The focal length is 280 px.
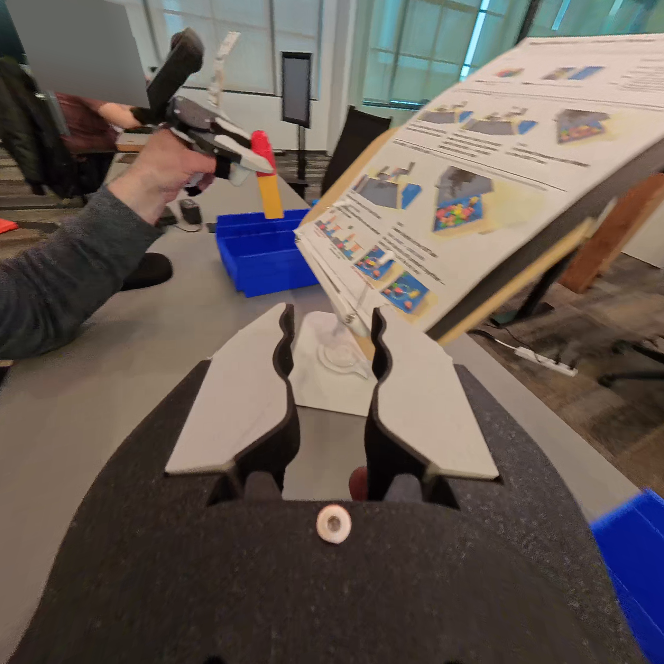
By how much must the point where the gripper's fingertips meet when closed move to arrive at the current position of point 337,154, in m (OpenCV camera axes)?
(0.030, -0.946, 1.361)

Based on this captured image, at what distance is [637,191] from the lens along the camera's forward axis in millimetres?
1794

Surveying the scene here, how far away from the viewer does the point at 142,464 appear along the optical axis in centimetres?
6.2

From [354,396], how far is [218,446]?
1.241ft

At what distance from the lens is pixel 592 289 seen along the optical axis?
2286 mm

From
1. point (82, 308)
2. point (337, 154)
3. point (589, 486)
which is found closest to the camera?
point (589, 486)

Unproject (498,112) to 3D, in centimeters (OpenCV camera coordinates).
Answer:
(19.0, -25.0, 31.8)

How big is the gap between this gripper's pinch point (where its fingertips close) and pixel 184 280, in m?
0.591

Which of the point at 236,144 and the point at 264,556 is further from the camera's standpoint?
the point at 236,144

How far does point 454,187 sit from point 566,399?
1.603 metres

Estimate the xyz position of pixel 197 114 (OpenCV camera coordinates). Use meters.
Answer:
(-0.191, -0.310, 0.398)

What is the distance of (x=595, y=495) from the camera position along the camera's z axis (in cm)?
35.8

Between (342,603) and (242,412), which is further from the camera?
(242,412)

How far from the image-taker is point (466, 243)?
0.264 metres

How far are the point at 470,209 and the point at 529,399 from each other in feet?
1.162

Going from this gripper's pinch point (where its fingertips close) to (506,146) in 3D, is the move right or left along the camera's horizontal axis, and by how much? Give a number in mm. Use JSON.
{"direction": "right", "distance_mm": 178}

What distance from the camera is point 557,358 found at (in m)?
1.404

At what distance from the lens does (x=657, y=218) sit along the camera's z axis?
104.78 inches

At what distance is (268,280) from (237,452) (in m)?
0.550

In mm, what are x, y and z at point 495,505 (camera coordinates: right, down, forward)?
(33, 35, 56)

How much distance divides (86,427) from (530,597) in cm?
47.8

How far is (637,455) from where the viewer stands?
121.1 cm

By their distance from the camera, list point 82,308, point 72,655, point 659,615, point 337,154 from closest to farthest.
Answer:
point 72,655 < point 659,615 < point 82,308 < point 337,154

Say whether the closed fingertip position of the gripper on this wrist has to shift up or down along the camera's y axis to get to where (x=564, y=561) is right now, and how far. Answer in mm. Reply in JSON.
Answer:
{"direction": "down", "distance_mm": 50}

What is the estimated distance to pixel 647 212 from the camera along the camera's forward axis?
182.4cm

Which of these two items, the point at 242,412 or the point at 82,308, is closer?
the point at 242,412

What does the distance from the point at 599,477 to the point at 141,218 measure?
74.7 centimetres
